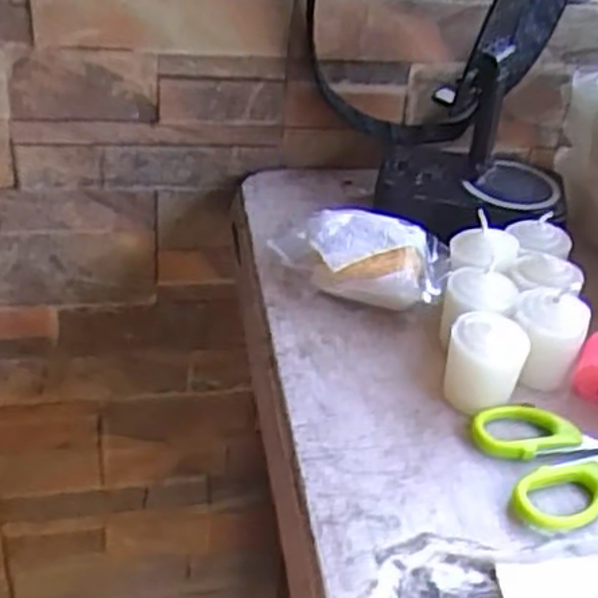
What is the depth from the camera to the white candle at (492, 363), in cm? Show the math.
Opposite edges: (473, 311), (473, 414)
Actual size parallel to the image plane ≈ 5.1 cm
Apparent size = 414 - 311 = 103 px
Focal length ≈ 870 px
Depth = focal length · actual size / apparent size = 870 · 5.1 / 103 = 43.1 cm
